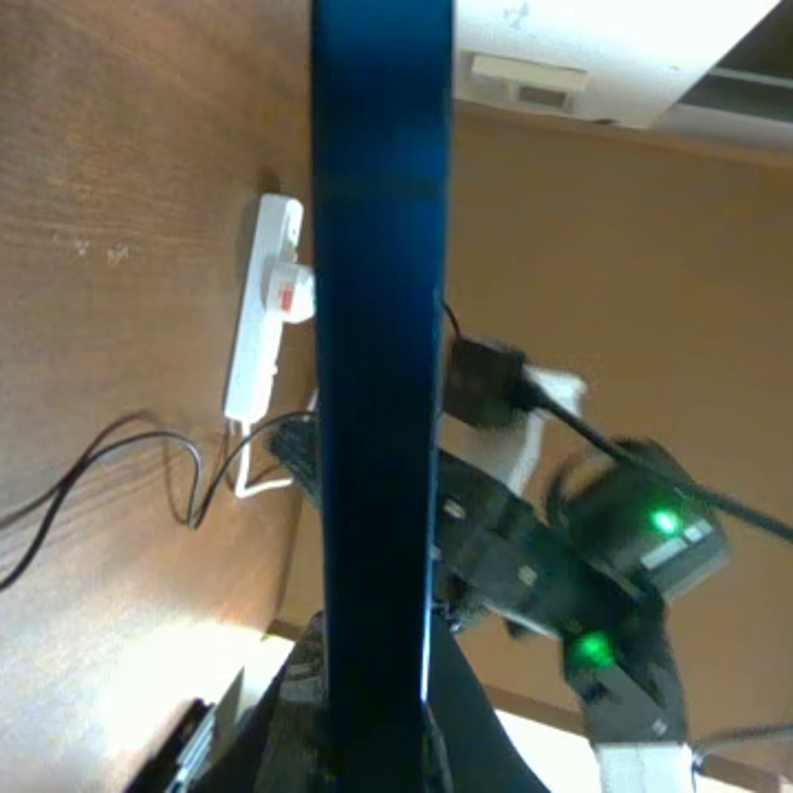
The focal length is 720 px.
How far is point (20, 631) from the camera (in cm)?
40.3
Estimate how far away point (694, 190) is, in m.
0.955
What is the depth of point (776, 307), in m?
0.954
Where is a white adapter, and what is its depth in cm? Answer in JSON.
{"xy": [276, 300], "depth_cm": 62.4}
